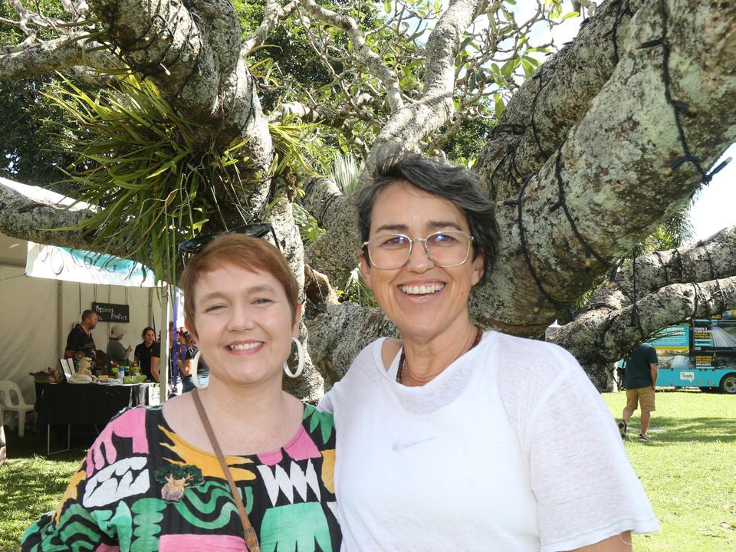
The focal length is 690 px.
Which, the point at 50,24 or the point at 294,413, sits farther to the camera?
the point at 50,24

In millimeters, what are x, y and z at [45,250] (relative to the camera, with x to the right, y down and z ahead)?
(-3664, -292, 7671)

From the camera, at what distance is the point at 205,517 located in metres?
1.65

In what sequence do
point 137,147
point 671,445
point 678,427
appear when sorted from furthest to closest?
point 678,427 → point 671,445 → point 137,147

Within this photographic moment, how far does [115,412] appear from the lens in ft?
33.5

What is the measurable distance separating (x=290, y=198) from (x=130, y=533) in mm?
1970

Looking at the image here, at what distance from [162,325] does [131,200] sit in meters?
5.74

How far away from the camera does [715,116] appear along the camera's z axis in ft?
4.28

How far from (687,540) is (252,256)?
6412 mm

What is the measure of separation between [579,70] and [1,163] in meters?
19.6

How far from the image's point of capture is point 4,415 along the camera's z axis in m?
11.2

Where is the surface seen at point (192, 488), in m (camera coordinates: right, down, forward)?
(-0.43, 0.52, 1.68)

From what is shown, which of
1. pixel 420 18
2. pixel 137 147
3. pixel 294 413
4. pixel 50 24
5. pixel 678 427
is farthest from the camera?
pixel 678 427

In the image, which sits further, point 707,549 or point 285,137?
point 707,549

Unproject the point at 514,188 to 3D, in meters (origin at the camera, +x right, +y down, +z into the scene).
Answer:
(0.53, -0.31, 2.53)

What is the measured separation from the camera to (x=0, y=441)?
892cm

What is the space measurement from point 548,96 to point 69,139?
86.8 inches

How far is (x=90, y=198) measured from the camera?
2988 mm

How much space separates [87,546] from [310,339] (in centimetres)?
171

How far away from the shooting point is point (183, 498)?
166cm

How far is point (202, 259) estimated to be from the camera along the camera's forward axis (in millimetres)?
1868

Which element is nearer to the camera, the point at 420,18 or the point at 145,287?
the point at 420,18

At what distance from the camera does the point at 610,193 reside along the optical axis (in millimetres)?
1472
